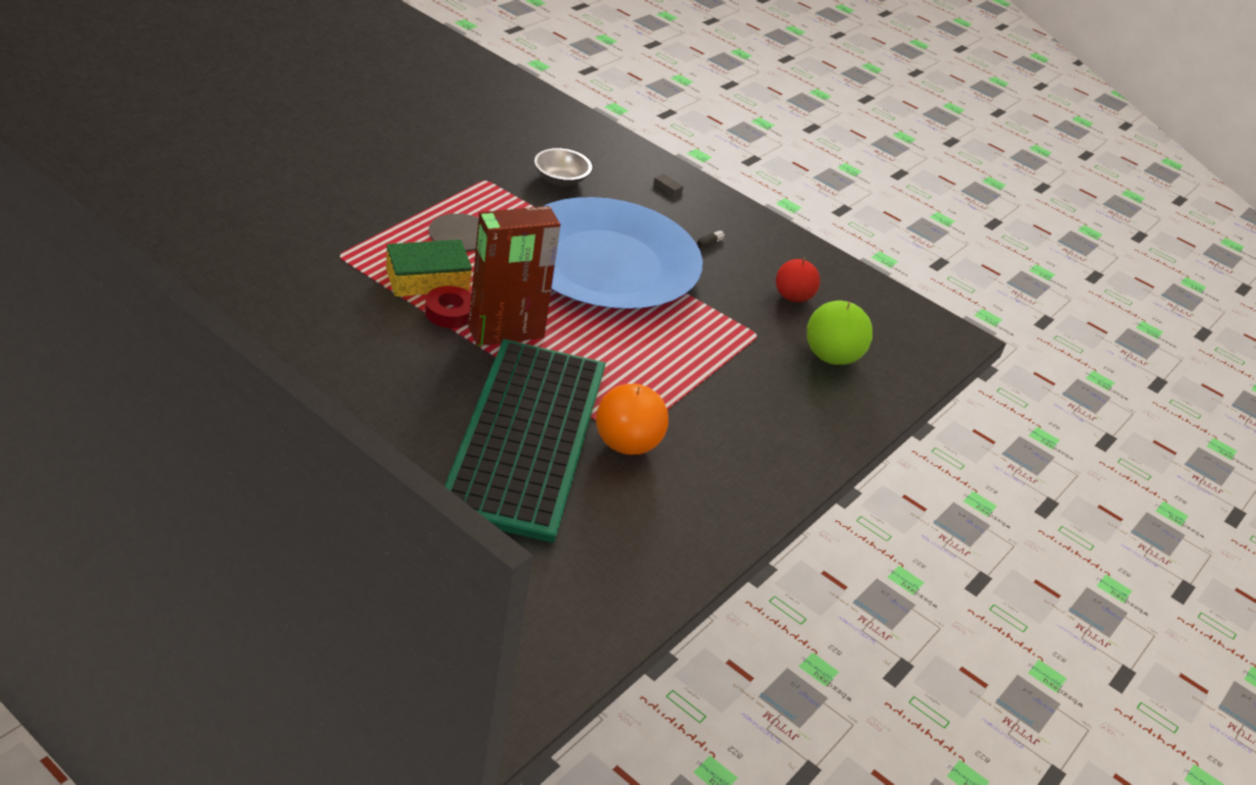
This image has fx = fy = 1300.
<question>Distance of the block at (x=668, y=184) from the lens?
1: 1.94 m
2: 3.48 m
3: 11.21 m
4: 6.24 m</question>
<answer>1</answer>
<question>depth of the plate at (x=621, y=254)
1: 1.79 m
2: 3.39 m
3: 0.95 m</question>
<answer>1</answer>
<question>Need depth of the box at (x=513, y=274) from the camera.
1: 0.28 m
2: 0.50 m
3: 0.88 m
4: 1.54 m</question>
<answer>4</answer>
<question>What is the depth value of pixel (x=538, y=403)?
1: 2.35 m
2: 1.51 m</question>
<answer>2</answer>
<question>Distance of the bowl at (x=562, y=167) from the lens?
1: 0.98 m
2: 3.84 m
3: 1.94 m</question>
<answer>3</answer>
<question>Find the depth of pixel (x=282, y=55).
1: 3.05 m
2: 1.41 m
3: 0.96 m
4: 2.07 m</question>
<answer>4</answer>
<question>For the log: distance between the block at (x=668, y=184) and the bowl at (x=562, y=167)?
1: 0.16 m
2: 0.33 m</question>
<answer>1</answer>
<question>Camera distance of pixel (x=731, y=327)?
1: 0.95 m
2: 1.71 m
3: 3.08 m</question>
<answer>2</answer>
